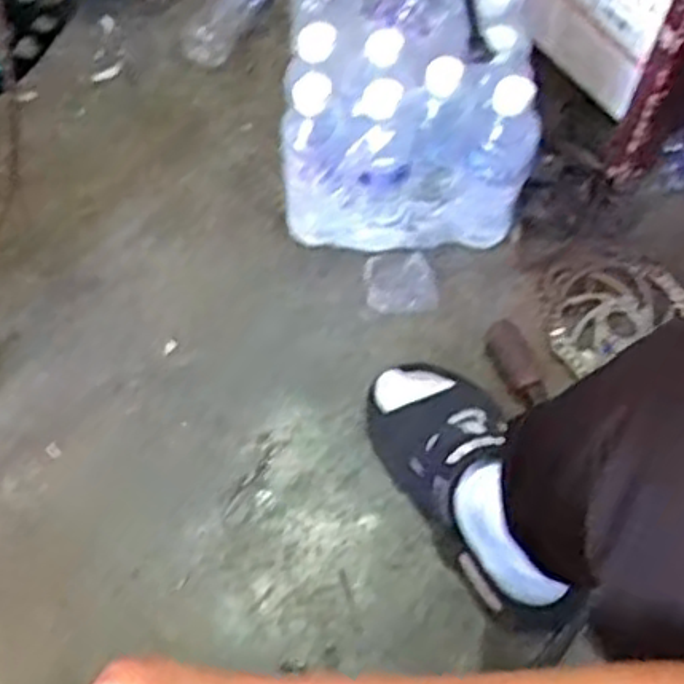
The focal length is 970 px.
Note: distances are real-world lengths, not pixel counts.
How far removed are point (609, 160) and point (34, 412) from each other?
2.158 feet

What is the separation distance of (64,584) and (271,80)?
61.2 cm

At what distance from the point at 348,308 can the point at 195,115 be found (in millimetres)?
316

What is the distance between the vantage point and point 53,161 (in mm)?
1078

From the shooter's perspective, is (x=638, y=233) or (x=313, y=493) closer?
(x=313, y=493)

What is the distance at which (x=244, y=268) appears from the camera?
1.019 meters

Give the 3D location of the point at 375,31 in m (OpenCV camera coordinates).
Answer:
(0.031, -0.294, 0.918)

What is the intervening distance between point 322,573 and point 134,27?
71.1 cm

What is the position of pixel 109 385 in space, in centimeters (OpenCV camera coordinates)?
(-23.8, 4.4, 97.8)

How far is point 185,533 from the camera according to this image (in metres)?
0.900

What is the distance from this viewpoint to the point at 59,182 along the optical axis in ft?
3.500

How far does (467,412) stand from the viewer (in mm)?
891

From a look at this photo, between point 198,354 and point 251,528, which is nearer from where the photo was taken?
point 251,528

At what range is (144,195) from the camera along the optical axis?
106.6 centimetres

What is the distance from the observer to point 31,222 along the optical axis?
1035mm

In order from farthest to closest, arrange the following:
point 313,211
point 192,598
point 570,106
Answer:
point 570,106
point 313,211
point 192,598

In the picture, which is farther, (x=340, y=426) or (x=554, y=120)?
(x=554, y=120)

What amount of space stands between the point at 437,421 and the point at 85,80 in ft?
1.976

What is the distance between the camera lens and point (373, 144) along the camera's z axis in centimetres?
88.1

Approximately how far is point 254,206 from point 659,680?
28.69 inches

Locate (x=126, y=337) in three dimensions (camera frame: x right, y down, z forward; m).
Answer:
(-0.226, -0.005, 1.004)

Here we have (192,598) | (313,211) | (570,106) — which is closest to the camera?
(192,598)

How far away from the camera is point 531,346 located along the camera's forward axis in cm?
95.0
